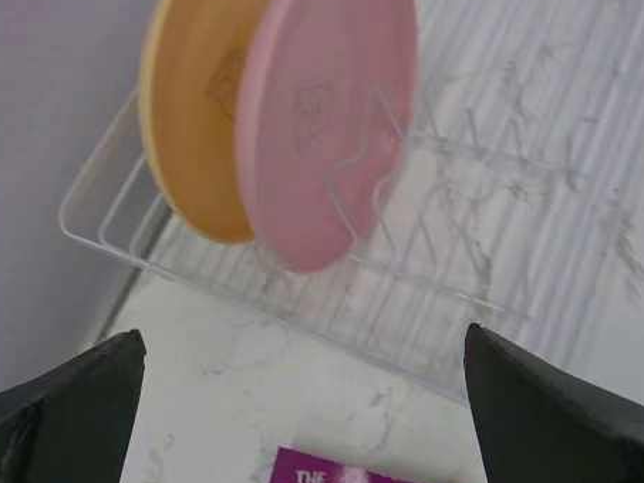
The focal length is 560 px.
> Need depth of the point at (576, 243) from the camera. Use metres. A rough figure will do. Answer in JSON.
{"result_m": 0.39}
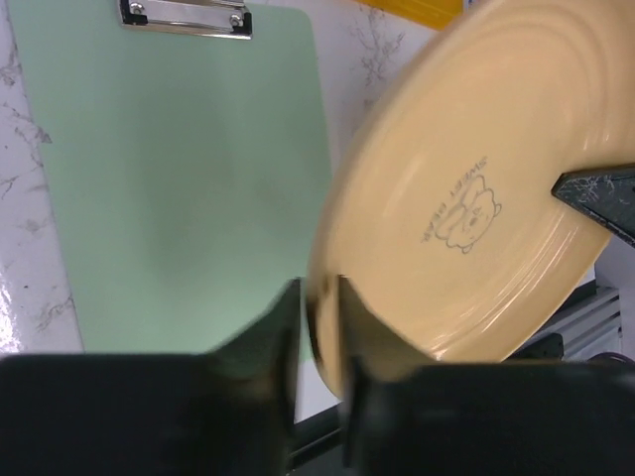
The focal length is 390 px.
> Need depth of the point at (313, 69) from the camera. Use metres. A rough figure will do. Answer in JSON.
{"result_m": 0.35}
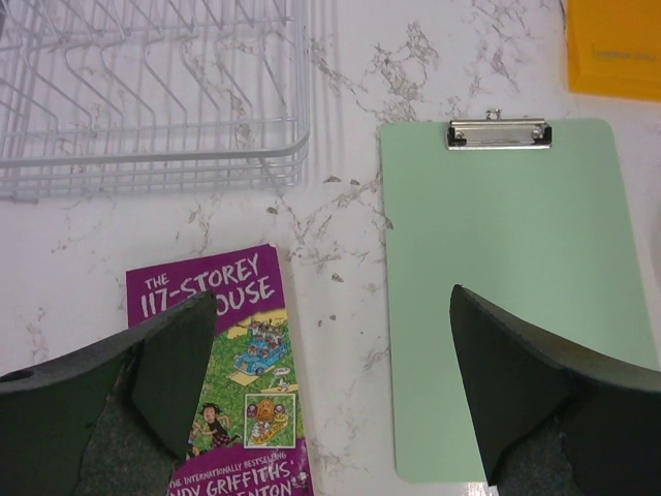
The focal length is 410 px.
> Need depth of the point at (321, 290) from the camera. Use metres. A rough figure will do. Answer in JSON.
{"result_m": 0.35}
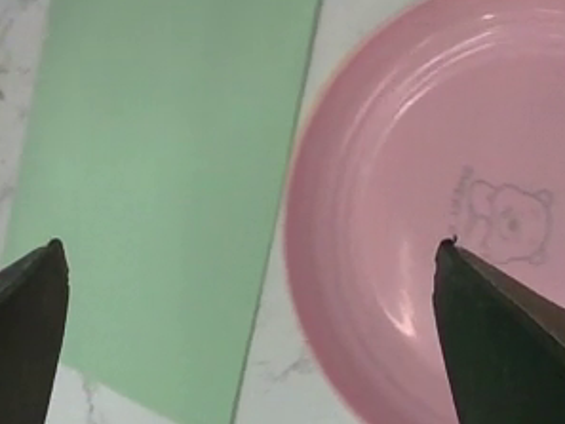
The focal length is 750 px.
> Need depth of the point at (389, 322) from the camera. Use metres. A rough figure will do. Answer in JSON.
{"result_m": 0.34}
